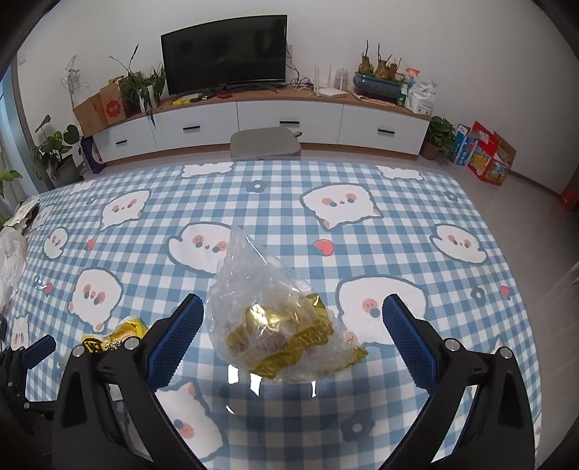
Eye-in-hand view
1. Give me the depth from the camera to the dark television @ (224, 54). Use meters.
0.880
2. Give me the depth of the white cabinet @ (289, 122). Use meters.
1.119
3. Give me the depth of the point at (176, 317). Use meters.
0.083
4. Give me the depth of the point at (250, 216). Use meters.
0.276
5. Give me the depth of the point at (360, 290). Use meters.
0.215
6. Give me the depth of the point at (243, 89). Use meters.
1.084
